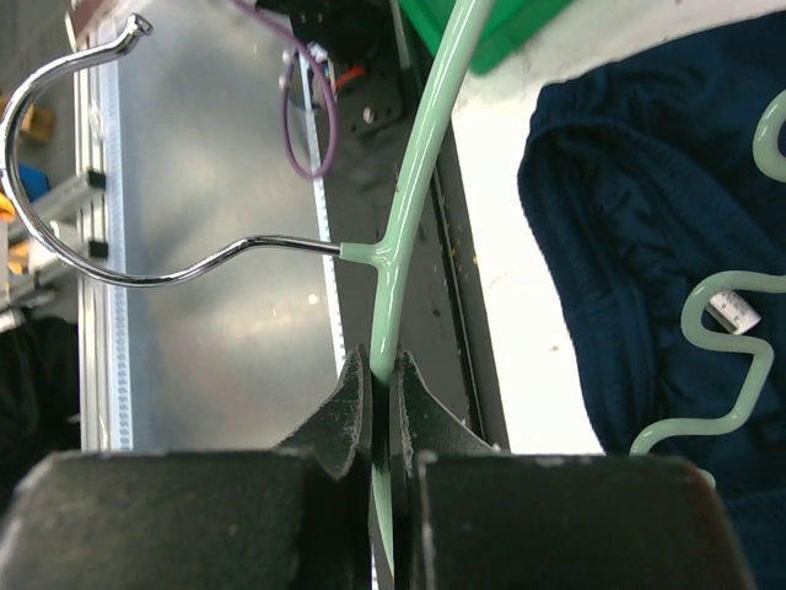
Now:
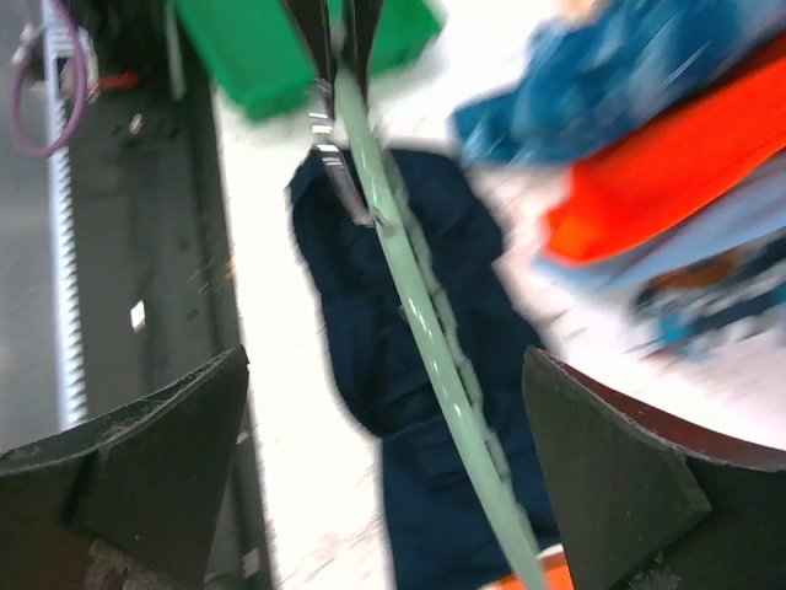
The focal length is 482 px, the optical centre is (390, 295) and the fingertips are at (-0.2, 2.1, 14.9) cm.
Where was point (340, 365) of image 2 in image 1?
[604, 383]
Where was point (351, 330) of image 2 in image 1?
[617, 335]
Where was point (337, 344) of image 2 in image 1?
[596, 355]
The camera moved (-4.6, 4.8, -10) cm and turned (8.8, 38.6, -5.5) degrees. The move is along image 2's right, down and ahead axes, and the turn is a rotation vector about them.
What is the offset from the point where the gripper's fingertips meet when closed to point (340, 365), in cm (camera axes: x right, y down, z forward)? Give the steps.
Same point in image 1: (604, 383)
Lens distortion: small
With the camera's turn undone = (604, 383) rotated by (-8.8, -38.6, 5.5) degrees = (252, 462)
Shift in y = 462 - 365 = 97 px
Pixels from centre = 462 - 295 = 167 px
Depth = (focal length · move down - pixels from centre · move ahead) / shift = (482 · 4.8 - 167 · (-10)) / 97 = (2313.6 - (-1670)) / 97 = 3983.6 / 97 = 41.1 cm
Right of the camera = (x - centre x) · depth / focal length = (340 - 390) · 41.1 / 482 = -4.3 cm
Down from the camera = (y - centre y) · depth / focal length = (365 - 295) · 41.1 / 482 = 6.0 cm
From the fingertips = (right, down, depth) - fingertips = (-4.3, 6.0, 41.1) - (-0.2, 2.1, 14.9) = (-4.1, 3.9, 26.2) cm
Is that point where the fingertips would close? no
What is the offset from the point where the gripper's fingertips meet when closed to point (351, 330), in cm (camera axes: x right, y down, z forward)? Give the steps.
Same point in image 1: (617, 335)
Lens distortion: small
With the camera's turn undone = (617, 335) rotated by (-8.8, -38.6, 5.5) degrees = (268, 414)
Shift in y = 414 - 330 = 84 px
Pixels from centre = 414 - 295 = 119 px
Depth = (focal length · move down - pixels from centre · move ahead) / shift = (482 · 4.8 - 119 · (-10)) / 84 = (2313.6 - (-1190)) / 84 = 3503.6 / 84 = 41.7 cm
Right of the camera = (x - centre x) · depth / focal length = (351 - 390) · 41.7 / 482 = -3.4 cm
Down from the camera = (y - centre y) · depth / focal length = (330 - 295) · 41.7 / 482 = 3.0 cm
From the fingertips = (right, down, depth) - fingertips = (-3.4, 3.0, 41.7) - (-0.2, 2.1, 14.9) = (-3.2, 0.9, 26.8) cm
Is that point where the fingertips would close? no
